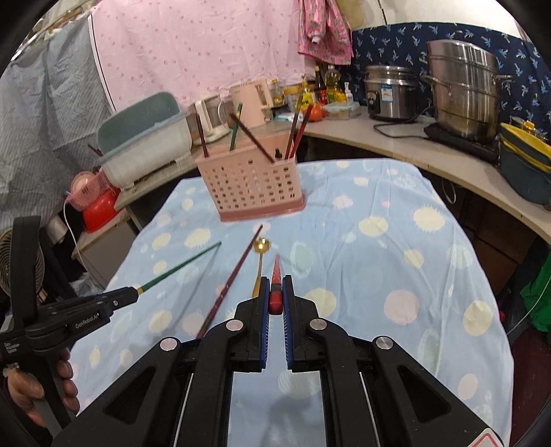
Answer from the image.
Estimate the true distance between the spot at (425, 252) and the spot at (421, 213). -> I'd say 94 mm.
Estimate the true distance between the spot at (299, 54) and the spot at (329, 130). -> I'd say 738 mm.
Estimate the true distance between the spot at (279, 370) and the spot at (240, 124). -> I'd say 332 mm.
